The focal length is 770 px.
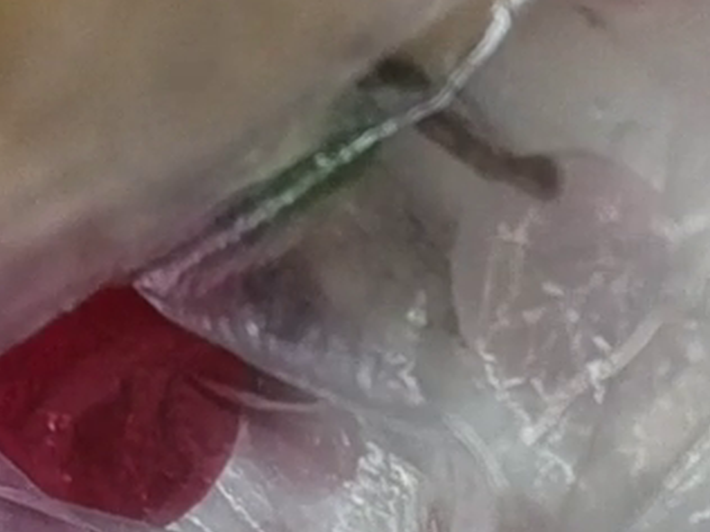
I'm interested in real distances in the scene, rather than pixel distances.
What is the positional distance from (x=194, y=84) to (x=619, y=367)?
0.05 meters

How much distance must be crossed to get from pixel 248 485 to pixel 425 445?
4.2 cm

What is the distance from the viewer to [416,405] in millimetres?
90

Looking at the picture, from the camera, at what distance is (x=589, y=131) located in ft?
0.22

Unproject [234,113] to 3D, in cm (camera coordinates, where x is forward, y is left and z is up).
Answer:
(7.3, 1.2, 1.5)

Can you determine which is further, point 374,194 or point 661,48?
point 374,194

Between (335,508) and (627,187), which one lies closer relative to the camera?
(627,187)

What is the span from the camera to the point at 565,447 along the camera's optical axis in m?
0.07

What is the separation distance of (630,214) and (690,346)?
0.51 inches

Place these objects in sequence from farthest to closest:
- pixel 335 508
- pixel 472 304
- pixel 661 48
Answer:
pixel 335 508, pixel 472 304, pixel 661 48

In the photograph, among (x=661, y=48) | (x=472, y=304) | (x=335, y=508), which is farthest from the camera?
(x=335, y=508)

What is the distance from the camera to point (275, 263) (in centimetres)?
9.9

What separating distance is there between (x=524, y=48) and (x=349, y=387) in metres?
0.05

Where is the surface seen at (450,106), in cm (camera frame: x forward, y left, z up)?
(7.8, -1.0, 1.6)

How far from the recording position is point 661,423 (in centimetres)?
6.6

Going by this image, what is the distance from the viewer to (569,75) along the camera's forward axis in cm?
6.7

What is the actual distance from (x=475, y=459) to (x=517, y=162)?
0.03 m

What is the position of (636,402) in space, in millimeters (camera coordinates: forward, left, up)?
(68, -26, -13)

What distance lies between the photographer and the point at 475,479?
0.09 m

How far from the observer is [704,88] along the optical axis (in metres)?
0.06

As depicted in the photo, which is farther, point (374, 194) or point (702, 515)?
point (374, 194)

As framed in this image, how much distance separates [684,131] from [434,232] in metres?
0.03

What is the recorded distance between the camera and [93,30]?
6.3 cm
